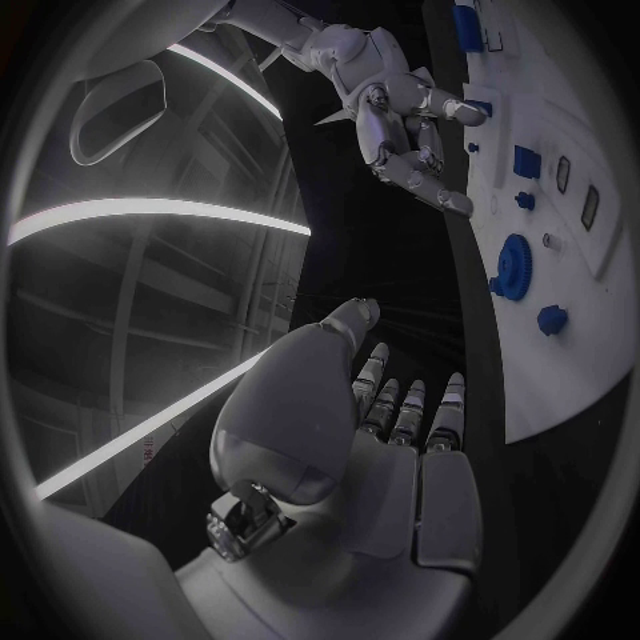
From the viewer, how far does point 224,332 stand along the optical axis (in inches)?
87.04

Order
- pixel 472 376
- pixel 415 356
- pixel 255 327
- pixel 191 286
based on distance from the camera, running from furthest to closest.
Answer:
pixel 255 327 > pixel 191 286 > pixel 415 356 > pixel 472 376

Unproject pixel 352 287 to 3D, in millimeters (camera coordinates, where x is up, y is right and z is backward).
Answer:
(202, 210, -1304)

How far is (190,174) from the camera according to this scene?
61.20 inches

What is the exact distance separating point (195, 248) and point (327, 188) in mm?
1638

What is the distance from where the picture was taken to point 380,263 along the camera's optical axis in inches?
49.87

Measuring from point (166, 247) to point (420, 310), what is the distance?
2479 millimetres

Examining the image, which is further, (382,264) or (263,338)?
(263,338)

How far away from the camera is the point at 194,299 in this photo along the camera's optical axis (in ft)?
5.641

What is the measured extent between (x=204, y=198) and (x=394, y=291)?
7.626 feet

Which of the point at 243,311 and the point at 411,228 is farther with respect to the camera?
the point at 243,311

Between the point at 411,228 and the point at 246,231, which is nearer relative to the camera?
the point at 411,228

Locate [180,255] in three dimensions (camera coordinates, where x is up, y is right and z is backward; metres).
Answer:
(0.615, -1.654, -1.655)

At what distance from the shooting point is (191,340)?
1805 millimetres

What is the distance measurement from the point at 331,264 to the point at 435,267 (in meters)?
0.798

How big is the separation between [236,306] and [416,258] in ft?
6.717

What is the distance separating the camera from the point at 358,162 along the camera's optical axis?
1.179 m

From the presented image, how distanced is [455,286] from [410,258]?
357 millimetres

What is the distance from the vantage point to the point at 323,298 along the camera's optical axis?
4.463 ft

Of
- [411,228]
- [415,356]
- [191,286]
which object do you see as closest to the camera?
[415,356]

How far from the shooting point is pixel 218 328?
213.2 centimetres

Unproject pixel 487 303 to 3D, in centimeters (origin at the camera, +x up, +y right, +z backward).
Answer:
(2.4, 27.0, -22.7)

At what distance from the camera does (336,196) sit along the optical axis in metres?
1.392
